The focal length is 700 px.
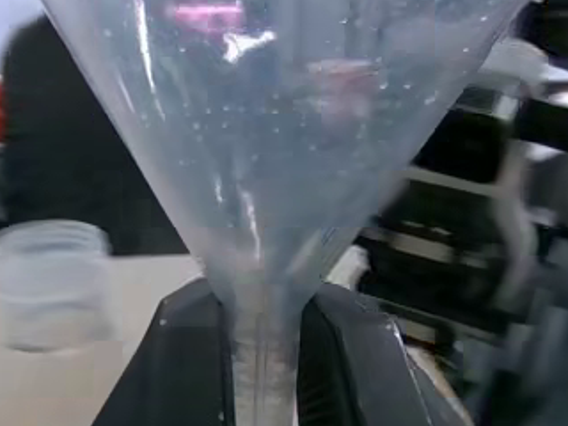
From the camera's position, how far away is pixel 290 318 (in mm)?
91

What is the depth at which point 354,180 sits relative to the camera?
0.088m

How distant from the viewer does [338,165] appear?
0.285 feet

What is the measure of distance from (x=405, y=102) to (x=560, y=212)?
0.257m

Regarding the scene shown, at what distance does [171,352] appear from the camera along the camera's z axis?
75 mm

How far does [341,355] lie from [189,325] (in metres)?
0.019

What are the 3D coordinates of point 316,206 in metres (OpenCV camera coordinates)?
(0.004, -0.001, 0.087)

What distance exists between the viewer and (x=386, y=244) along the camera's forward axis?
276mm

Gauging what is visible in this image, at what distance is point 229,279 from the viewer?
0.089m

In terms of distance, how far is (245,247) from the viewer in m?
0.087

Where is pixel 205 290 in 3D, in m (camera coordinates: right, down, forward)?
(-0.011, 0.010, 0.092)

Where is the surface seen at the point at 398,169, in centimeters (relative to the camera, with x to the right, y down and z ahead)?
(1.4, -0.6, 9.3)

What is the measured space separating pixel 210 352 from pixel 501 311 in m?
0.220

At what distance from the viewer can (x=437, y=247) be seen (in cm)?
26.7

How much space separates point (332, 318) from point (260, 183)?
0.018 metres

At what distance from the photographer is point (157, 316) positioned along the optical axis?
0.084 metres
